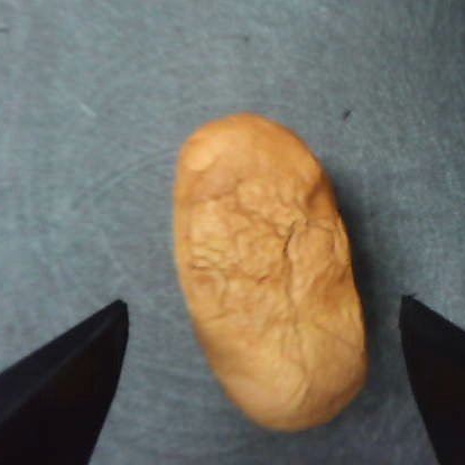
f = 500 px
### Does a 9.7 centimetres opening suffice to grasp the potato across its width? Return a boolean.
true

### How long is the potato physically (cm)? Digits only.
9.1

### Please report the distance between the lens and the potato. I need it in cm. Digits only.
13.7

